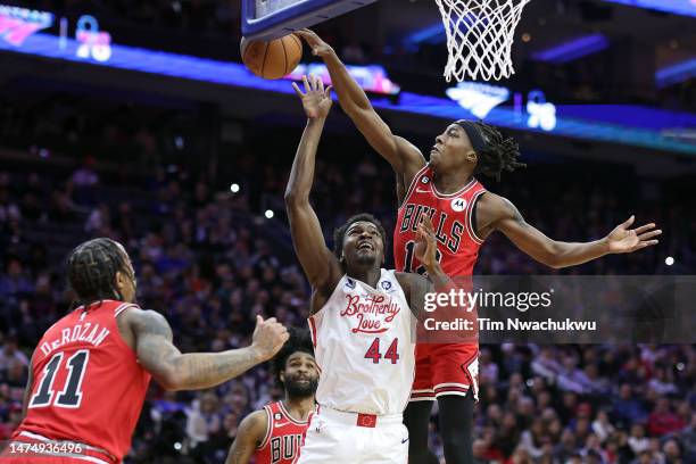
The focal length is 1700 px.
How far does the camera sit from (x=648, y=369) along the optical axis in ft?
83.7

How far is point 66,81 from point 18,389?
15351mm

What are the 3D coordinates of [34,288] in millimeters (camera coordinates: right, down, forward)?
(-4213, 757, 22816)

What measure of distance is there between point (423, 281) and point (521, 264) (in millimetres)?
21572

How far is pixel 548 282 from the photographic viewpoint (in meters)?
12.8

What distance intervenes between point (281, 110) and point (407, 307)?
26.6 m

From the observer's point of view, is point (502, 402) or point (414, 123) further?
point (414, 123)

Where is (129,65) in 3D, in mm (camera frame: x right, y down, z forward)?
(-3760, -2861, 29144)

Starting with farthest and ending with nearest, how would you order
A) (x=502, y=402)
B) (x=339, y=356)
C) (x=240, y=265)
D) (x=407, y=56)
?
(x=407, y=56), (x=240, y=265), (x=502, y=402), (x=339, y=356)

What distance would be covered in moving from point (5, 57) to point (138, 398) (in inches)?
944

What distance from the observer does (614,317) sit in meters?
13.5

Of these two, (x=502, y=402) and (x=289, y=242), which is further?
(x=289, y=242)

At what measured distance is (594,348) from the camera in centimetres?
2625

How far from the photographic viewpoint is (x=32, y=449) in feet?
22.3

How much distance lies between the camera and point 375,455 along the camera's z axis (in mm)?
8344

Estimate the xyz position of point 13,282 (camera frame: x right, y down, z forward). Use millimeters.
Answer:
(-4487, 678, 22734)

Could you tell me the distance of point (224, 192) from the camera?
31.6 metres

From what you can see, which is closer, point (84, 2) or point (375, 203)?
point (84, 2)

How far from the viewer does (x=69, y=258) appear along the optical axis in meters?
7.33

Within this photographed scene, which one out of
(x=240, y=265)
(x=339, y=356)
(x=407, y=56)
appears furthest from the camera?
(x=407, y=56)

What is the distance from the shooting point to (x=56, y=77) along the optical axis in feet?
104

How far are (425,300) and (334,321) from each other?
0.56 meters

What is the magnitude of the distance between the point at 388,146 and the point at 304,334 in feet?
5.10
